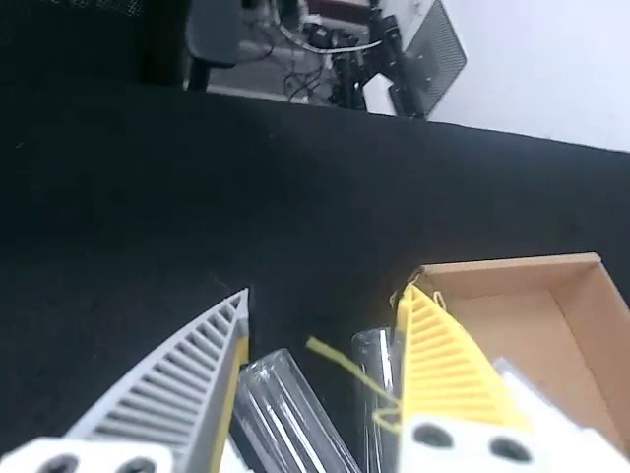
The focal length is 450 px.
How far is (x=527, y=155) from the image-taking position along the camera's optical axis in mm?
433

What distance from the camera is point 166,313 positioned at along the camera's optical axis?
0.909 ft

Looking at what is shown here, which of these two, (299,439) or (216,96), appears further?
(216,96)

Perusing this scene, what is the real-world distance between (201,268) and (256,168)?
9.5 centimetres

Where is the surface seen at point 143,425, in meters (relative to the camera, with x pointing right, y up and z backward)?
(-0.030, -0.036, -0.083)

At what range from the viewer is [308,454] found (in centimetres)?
22.5

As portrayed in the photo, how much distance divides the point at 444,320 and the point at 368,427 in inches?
6.54

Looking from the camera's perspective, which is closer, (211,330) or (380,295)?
(211,330)

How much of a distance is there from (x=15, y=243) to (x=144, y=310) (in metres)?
0.090

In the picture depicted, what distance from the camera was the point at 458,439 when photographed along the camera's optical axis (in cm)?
7.4

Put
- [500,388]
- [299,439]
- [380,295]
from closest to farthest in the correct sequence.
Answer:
1. [500,388]
2. [299,439]
3. [380,295]

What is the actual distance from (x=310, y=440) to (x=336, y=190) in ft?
0.626

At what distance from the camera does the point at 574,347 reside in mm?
340

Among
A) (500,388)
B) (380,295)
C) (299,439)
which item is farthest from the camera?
(380,295)

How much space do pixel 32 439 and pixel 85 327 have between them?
0.062 metres

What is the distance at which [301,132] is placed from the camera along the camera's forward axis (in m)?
0.380

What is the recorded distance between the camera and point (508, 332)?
331 millimetres

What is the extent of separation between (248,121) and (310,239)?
119 millimetres

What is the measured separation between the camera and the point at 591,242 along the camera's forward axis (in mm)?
396

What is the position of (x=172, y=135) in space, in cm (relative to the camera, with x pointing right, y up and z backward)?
(-10.2, 7.4, -34.7)

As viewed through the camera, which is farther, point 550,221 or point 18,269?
point 550,221

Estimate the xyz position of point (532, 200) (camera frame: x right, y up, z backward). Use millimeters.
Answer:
(204, 27, -404)

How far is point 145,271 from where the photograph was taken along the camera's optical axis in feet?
0.942
